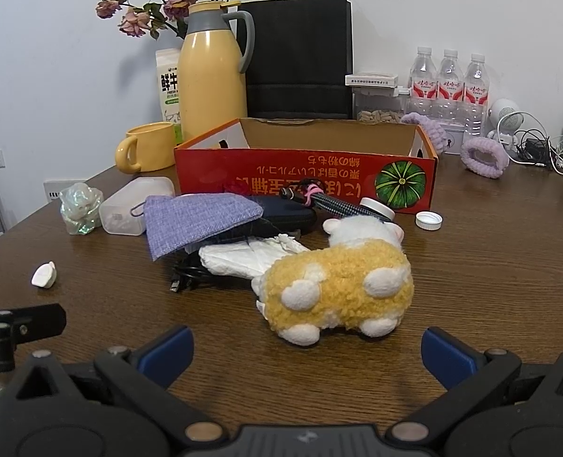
(1) Need depth of the spot at [104, 314] from the camera.
Solution: Relative to the camera, the spot at [104, 314] sits at a depth of 0.260 metres.
(2) Is the spot at [540, 2] nearer to the camera than the spot at [9, 191], or the other way round?
Solution: Out of the spot at [9, 191] and the spot at [540, 2], closest to the camera is the spot at [540, 2].
(3) how far away is the spot at [284, 397] from the camera in this shot
Solution: Measured from the camera, the spot at [284, 397] is 0.188 metres away.
(4) Which object, the spot at [493, 16] or the spot at [315, 310], has more distance to the camera?
Solution: Between the spot at [493, 16] and the spot at [315, 310], the one lying at greater depth is the spot at [493, 16].
(5) What depth does the camera see the spot at [428, 364] at?
Solution: The depth of the spot at [428, 364] is 0.120 metres.
